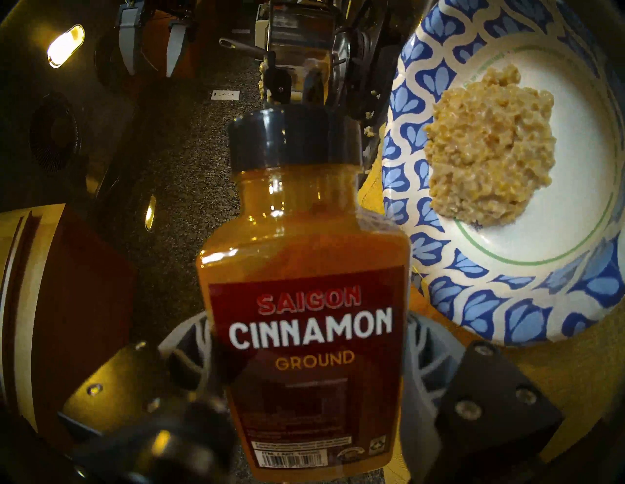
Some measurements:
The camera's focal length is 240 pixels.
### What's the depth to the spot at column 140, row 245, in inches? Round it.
22 inches

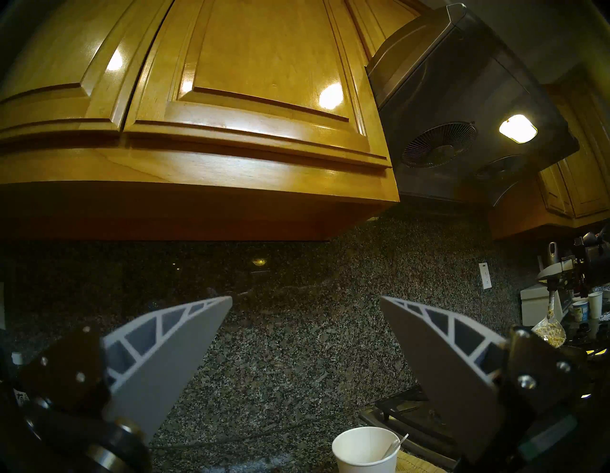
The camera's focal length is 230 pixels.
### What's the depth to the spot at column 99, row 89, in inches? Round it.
9 inches

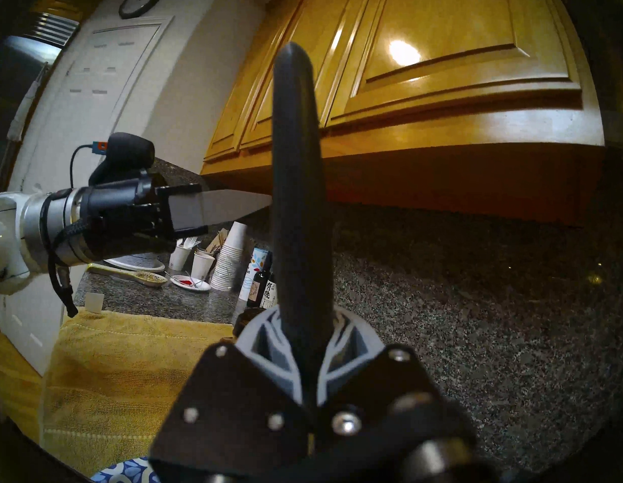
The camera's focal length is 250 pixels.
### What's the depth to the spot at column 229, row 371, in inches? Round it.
3 inches

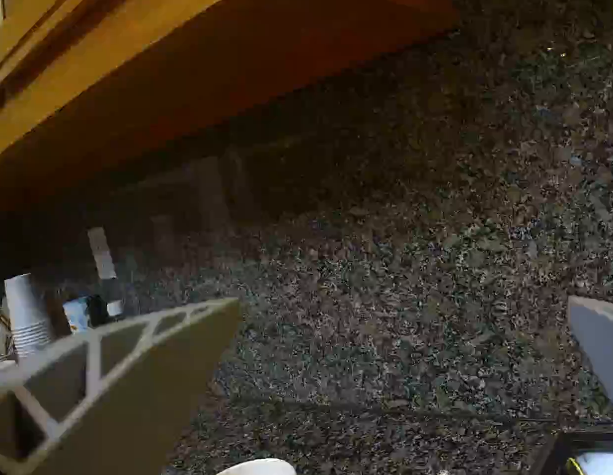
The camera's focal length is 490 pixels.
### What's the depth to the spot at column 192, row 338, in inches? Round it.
4 inches

